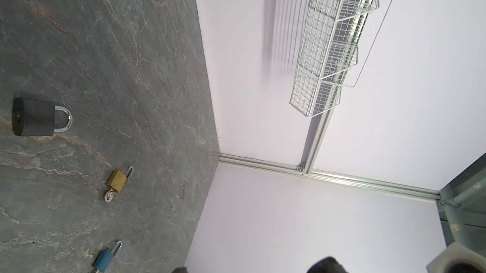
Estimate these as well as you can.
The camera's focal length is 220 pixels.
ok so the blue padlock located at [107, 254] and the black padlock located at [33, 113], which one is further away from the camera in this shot The blue padlock
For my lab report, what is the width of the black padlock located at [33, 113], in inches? 1.2 inches
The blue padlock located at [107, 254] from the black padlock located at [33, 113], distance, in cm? 22.0 centimetres
